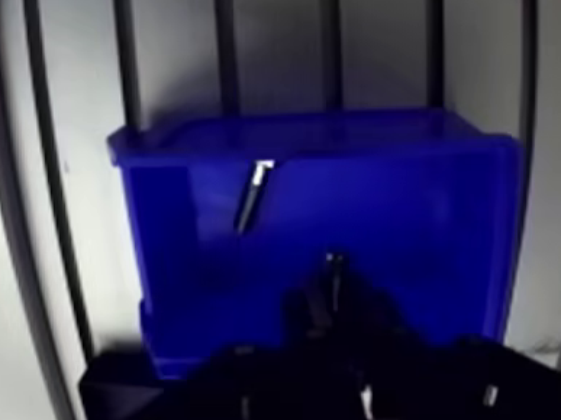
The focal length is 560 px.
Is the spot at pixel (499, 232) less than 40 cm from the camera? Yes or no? Yes.
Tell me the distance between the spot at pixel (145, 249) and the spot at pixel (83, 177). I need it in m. ~0.059 m.
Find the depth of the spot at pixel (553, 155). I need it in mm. ~270 mm.
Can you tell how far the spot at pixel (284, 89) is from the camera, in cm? ~26.5 cm.
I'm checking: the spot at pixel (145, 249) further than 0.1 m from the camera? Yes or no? Yes.
